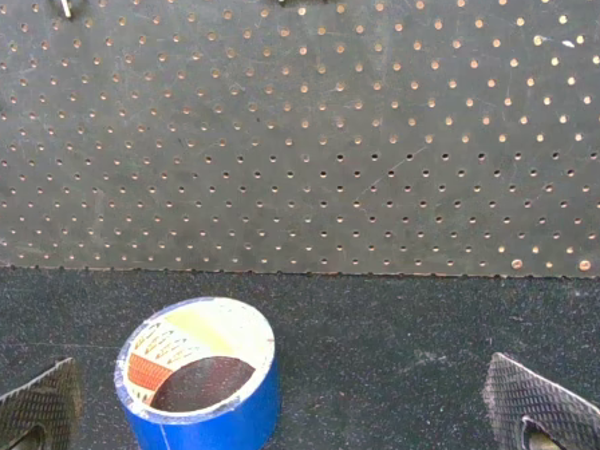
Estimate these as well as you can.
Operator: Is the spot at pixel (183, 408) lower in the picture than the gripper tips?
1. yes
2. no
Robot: 1.
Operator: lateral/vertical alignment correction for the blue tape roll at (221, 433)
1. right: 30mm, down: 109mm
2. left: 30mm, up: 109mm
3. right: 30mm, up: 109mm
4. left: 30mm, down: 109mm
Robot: 4.
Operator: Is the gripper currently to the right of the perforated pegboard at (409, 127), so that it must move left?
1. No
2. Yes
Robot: 1.
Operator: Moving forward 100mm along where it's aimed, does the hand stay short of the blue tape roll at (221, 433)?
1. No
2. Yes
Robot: 1.
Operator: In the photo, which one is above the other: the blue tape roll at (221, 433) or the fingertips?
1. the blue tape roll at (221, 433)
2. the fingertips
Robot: 2.
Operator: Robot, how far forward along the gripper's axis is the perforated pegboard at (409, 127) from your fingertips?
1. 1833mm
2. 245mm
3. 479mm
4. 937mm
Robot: 2.
